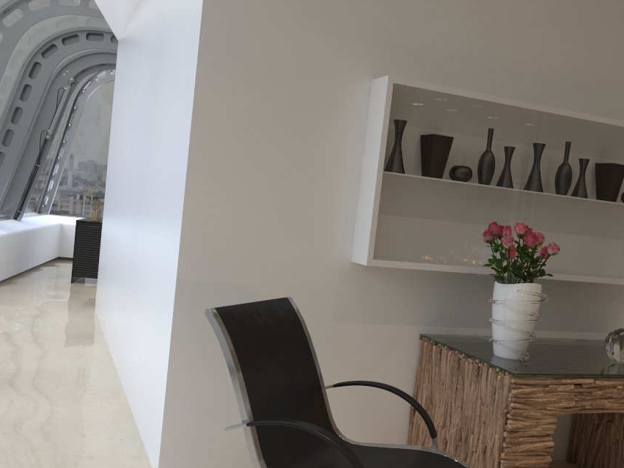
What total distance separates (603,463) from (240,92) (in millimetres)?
2880

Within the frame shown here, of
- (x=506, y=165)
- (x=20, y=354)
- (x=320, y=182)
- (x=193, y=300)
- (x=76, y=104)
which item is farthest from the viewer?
(x=76, y=104)

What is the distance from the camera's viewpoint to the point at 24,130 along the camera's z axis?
311 inches

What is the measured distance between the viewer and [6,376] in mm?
4343

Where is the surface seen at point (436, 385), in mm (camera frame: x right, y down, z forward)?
(637, 776, 3334)

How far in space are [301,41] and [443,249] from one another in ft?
4.11

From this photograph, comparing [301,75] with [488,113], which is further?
[488,113]

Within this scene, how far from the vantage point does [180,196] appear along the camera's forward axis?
308cm

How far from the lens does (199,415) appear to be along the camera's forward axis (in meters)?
3.10

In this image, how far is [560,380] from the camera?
292 centimetres

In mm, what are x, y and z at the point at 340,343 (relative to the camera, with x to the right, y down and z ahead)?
(147, 567, 3357)

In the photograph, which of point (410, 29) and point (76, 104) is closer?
point (410, 29)

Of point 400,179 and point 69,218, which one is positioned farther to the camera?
point 69,218

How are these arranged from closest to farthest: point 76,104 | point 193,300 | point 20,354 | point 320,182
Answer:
point 193,300
point 320,182
point 20,354
point 76,104

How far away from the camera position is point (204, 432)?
3117 millimetres

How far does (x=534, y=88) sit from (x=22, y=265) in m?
7.38

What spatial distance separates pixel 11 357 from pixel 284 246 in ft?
9.23

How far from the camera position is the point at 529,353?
10.9 feet

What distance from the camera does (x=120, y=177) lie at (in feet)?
18.4

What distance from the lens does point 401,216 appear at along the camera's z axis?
324 cm

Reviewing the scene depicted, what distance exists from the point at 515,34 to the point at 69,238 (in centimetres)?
915

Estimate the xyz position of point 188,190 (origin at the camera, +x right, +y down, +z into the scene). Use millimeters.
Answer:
(-570, -201, 2995)

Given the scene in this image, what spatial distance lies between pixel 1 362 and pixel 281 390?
303cm
